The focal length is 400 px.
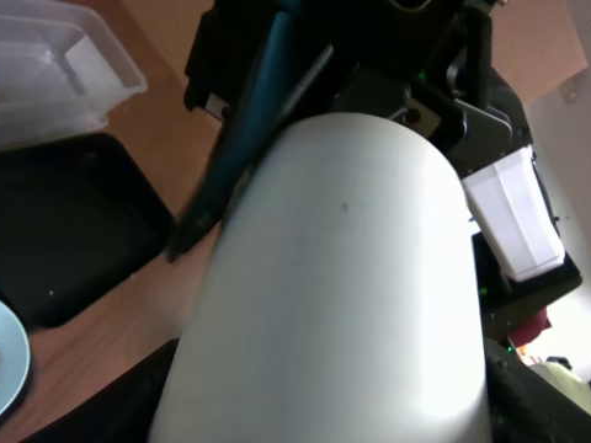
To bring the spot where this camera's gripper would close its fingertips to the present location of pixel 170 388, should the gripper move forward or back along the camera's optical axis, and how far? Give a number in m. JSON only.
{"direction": "back", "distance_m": 0.023}

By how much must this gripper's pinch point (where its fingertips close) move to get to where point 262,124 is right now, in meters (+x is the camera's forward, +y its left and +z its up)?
(0.007, 0.014, 0.058)

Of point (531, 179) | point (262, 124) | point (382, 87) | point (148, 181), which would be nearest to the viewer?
point (262, 124)

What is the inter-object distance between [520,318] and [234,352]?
1.357 ft

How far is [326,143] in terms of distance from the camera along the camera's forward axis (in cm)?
9.5

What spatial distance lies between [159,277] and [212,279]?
54.9cm

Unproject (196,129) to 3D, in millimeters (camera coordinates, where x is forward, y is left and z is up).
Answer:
(894, 215, 201)

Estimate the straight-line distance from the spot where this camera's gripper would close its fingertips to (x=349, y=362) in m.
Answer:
0.038

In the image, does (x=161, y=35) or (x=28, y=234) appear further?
(x=161, y=35)

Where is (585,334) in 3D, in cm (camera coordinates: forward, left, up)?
(344.9, -265.1, -103.1)

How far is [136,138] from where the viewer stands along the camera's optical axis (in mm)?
703

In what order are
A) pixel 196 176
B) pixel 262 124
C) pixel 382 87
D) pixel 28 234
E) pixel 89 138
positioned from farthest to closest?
1. pixel 196 176
2. pixel 89 138
3. pixel 28 234
4. pixel 382 87
5. pixel 262 124

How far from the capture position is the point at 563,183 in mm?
3252

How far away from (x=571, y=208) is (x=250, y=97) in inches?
156.19

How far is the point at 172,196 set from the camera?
2.349ft

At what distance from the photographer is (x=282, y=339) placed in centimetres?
6.2

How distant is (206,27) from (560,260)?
365 millimetres

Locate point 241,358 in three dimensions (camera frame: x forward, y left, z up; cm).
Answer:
(6.3, 0.8, -2.1)

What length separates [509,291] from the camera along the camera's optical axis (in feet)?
1.240

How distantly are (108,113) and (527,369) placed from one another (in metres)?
0.727

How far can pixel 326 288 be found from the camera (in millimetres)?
68

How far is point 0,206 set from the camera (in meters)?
0.452

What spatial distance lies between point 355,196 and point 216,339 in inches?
1.54

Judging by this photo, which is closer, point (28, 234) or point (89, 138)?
point (28, 234)

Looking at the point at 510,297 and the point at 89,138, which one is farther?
the point at 89,138

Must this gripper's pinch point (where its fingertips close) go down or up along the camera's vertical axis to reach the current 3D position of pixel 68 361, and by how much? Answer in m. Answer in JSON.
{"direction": "down", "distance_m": 0.113}

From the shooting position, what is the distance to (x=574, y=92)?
3.085 metres
